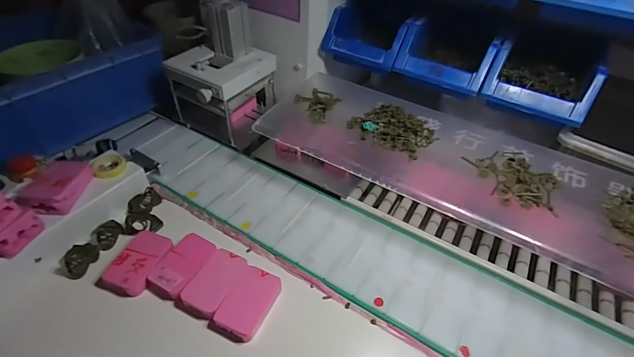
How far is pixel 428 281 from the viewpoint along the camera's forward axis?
403 millimetres

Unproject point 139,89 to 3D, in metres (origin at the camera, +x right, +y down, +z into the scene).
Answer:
(-0.318, -0.160, 0.616)

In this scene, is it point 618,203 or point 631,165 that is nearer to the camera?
point 618,203

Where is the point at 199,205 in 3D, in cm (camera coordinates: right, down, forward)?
(-16.0, 3.8, 47.0)

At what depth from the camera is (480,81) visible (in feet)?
1.511

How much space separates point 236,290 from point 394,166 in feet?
0.972

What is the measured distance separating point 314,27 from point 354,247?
0.346 metres

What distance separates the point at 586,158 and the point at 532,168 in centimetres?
8.0

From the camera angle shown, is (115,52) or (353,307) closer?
(353,307)

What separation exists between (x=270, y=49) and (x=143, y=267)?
1.291 feet

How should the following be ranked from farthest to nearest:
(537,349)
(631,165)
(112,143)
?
(112,143), (631,165), (537,349)

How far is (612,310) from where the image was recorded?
39.9cm

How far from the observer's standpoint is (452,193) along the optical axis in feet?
1.592

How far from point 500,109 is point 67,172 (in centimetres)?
60.9

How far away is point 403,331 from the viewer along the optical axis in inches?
14.39

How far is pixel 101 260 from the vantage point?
41.0cm

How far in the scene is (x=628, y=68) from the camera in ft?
1.662

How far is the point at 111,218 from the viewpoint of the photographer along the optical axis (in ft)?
1.481

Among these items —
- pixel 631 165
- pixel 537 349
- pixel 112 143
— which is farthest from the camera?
pixel 112 143

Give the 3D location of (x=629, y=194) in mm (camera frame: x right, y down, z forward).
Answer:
(334, 17, 368)

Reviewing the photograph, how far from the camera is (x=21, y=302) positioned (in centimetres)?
37.3

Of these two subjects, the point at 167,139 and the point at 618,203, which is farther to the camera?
the point at 167,139

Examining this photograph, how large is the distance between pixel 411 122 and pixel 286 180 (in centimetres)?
19.7
